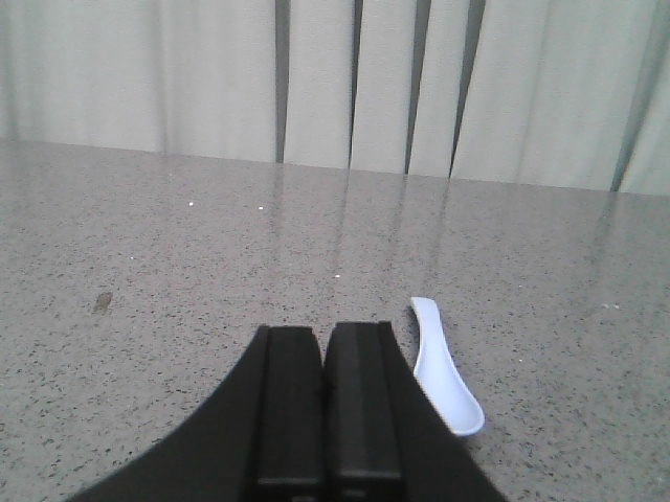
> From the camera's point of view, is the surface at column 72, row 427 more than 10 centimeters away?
yep
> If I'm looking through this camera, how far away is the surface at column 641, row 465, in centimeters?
The camera is 26.0 centimeters from the surface at column 641, row 465.
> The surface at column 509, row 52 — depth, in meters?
It's about 0.665 meters away.
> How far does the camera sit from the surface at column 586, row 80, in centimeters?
The camera is 68.6 centimeters from the surface at column 586, row 80.
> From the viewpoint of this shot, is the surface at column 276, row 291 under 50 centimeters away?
yep
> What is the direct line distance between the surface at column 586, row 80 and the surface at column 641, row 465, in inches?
They're about 22.1 inches apart.
